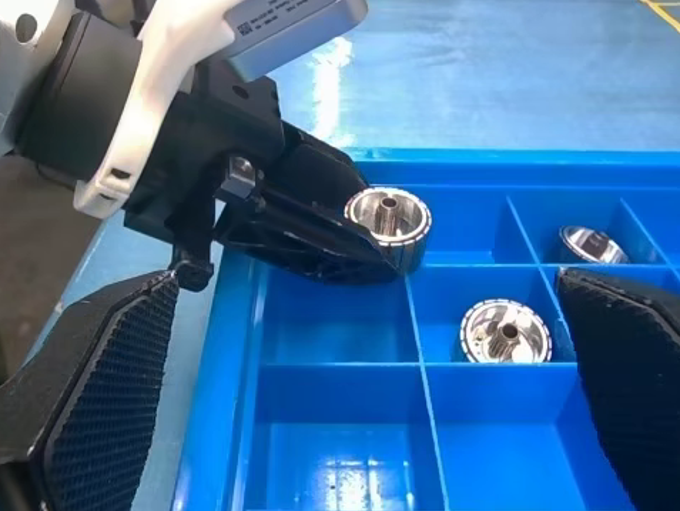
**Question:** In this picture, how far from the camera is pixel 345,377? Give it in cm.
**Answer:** 19.8 cm

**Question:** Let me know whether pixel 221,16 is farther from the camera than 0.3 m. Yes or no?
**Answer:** No

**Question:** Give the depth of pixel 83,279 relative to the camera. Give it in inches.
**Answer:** 10.9 in

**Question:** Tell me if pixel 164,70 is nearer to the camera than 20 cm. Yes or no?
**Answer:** Yes

